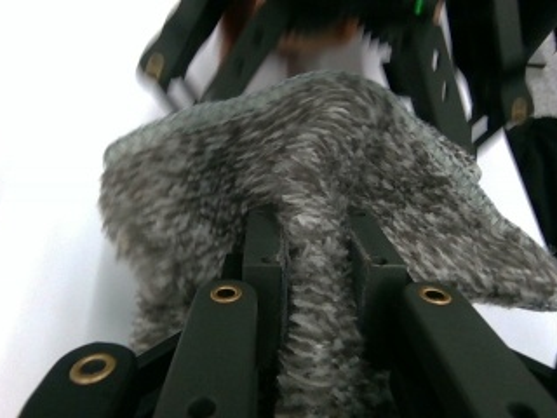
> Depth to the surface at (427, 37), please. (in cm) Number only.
11.6
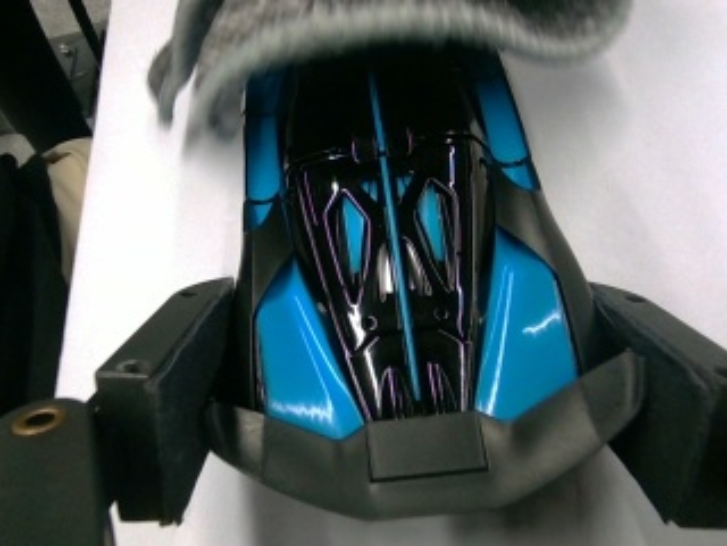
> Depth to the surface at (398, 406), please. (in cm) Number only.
7.3
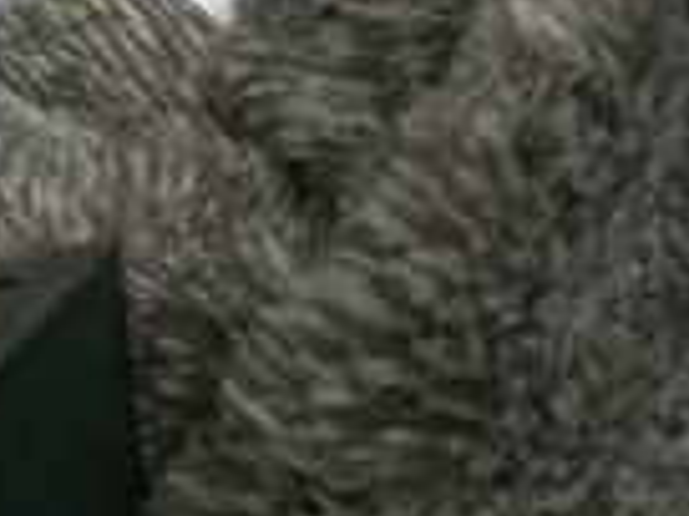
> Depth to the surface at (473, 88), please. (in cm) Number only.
7.4
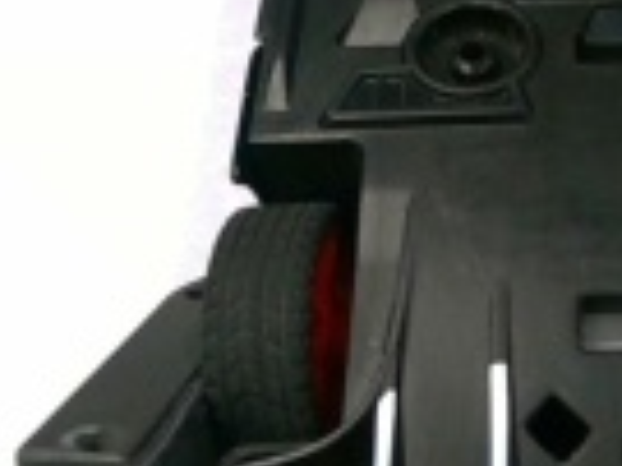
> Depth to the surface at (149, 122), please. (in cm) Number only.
13.5
